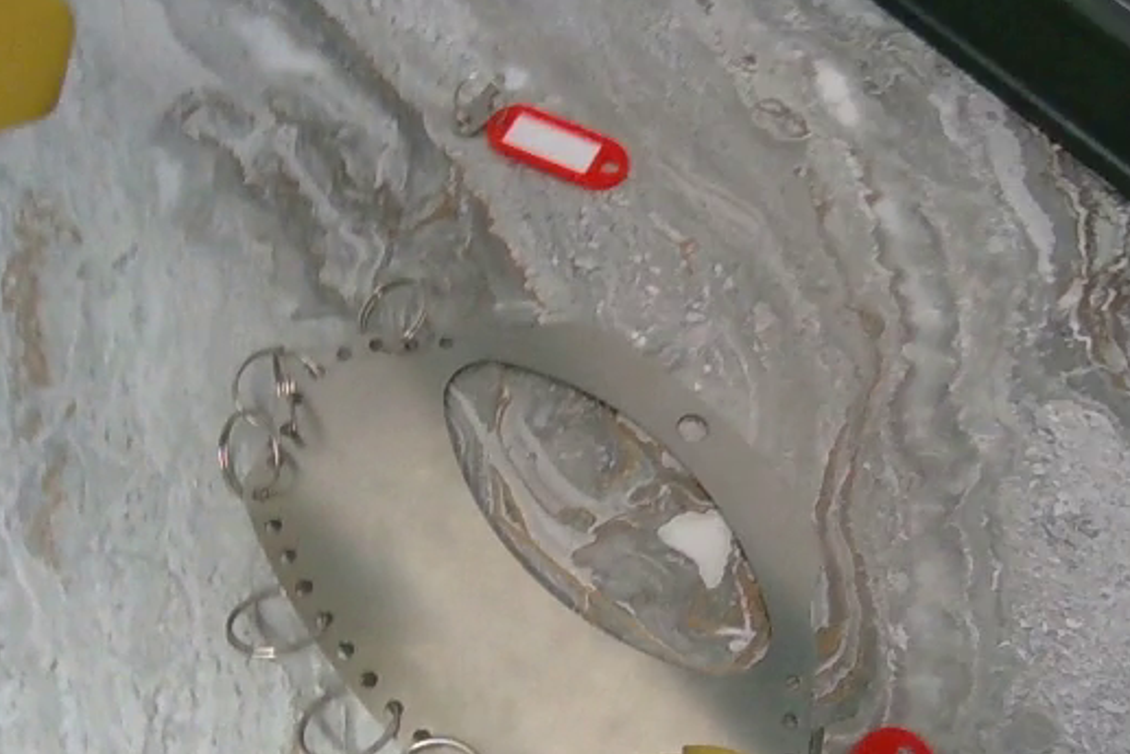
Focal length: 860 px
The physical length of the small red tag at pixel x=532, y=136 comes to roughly 0.049 m.
